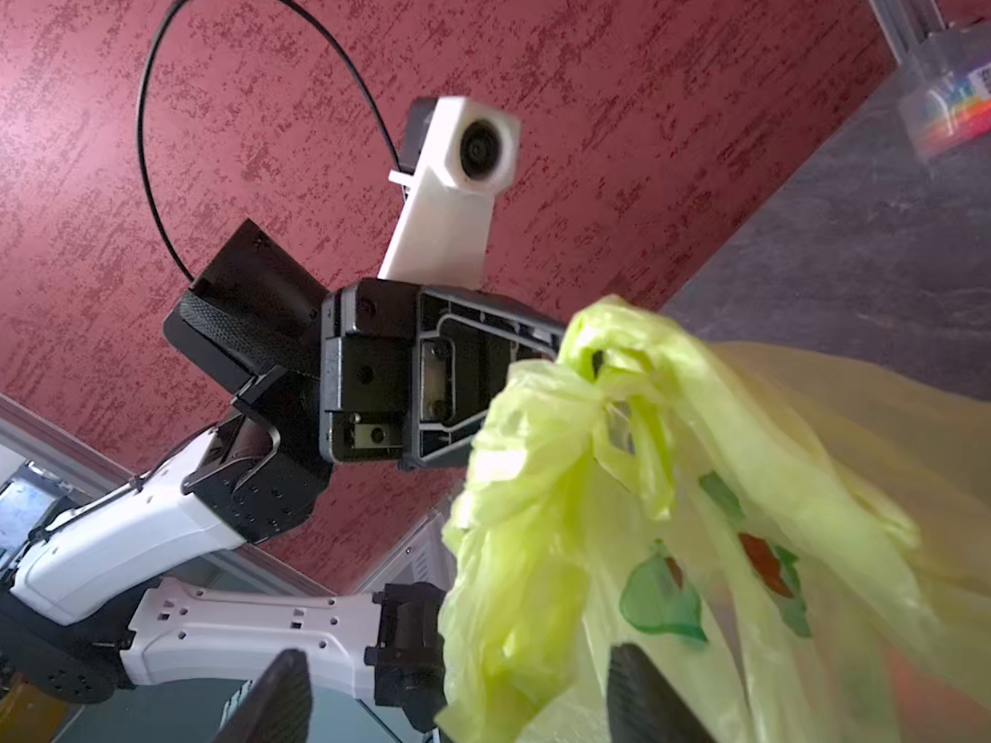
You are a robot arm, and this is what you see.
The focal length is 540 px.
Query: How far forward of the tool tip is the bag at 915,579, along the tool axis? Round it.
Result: 1 centimeter
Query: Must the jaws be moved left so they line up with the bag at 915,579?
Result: No
